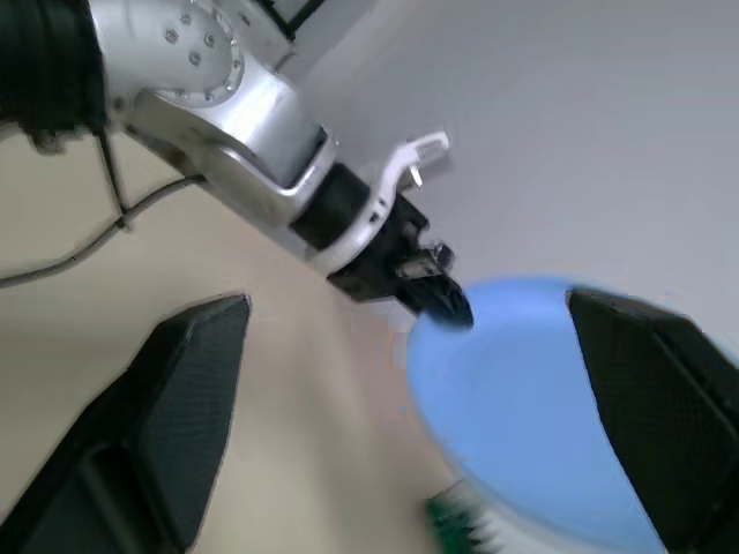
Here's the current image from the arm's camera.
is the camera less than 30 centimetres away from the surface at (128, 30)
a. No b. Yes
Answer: b
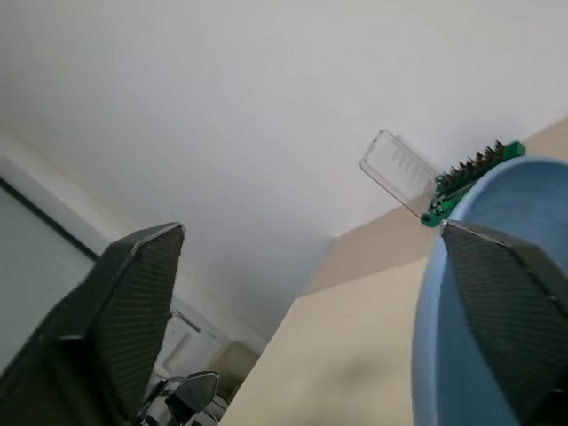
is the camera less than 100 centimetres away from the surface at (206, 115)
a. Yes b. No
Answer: a
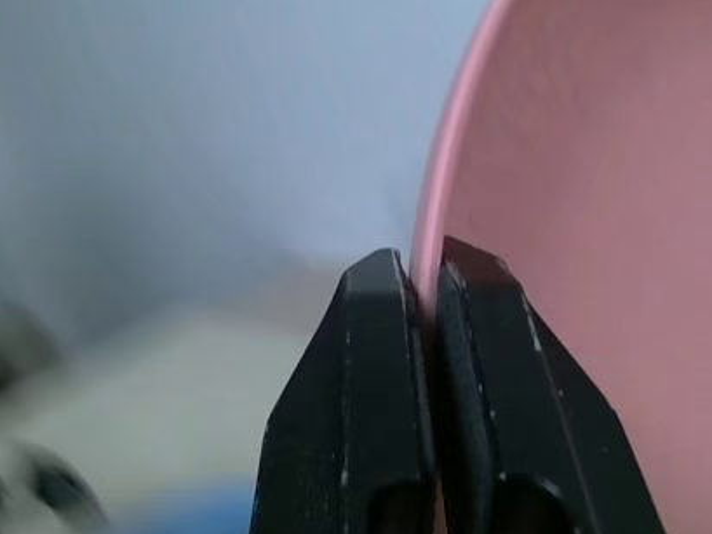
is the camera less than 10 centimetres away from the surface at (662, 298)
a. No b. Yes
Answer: a
